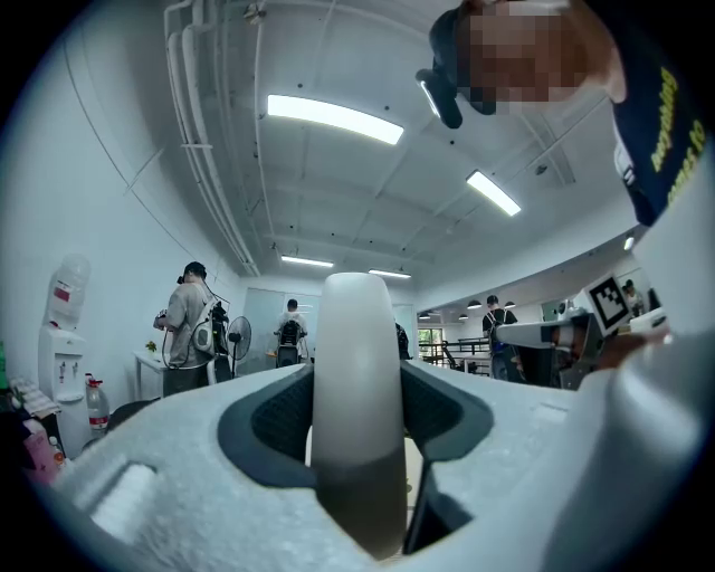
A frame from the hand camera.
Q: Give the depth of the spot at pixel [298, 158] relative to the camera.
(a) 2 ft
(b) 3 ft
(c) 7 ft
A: c
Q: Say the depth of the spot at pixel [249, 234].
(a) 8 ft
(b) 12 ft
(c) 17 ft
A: b
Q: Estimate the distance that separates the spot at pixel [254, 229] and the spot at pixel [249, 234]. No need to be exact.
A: 2 ft.
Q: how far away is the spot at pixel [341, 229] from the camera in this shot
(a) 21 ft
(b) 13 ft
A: b
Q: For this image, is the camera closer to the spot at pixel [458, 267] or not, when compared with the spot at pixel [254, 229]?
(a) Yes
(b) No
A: b
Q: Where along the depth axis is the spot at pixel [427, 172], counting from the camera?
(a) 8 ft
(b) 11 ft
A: a
